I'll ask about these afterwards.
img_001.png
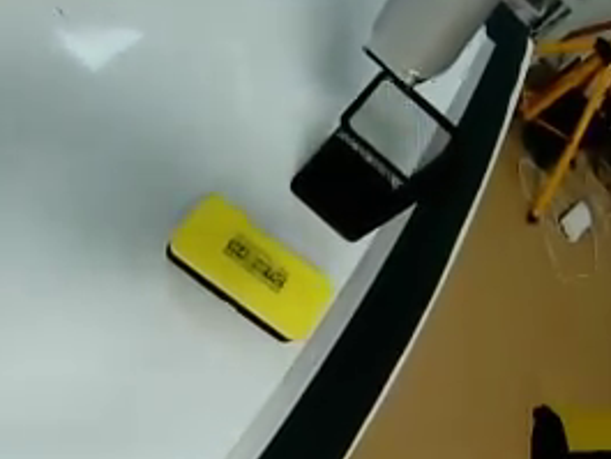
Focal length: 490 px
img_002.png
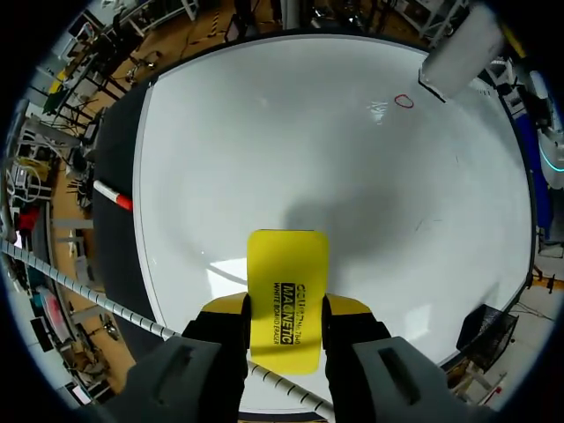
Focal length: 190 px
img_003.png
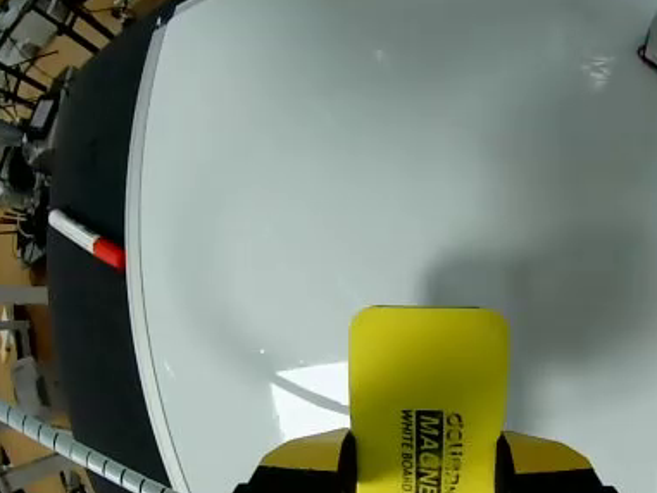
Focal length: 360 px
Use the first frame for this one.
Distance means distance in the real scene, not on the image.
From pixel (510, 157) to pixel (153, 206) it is 1.73 meters.
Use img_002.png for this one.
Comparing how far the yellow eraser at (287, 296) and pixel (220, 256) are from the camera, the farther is pixel (220, 256).
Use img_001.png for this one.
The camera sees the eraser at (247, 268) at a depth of 0.32 meters.
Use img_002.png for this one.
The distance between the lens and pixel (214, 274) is 0.18 meters.
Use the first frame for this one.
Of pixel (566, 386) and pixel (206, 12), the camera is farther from pixel (566, 386).
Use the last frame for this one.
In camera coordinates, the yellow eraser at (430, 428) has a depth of 0.10 meters.
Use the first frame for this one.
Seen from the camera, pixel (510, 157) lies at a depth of 1.78 meters.
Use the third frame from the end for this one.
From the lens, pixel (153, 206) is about 0.33 meters away.
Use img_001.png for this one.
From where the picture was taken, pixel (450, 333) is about 1.38 meters away.
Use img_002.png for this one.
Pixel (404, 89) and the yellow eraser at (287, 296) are 0.29 meters apart.
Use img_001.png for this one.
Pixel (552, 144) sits 1.85 meters from the camera.
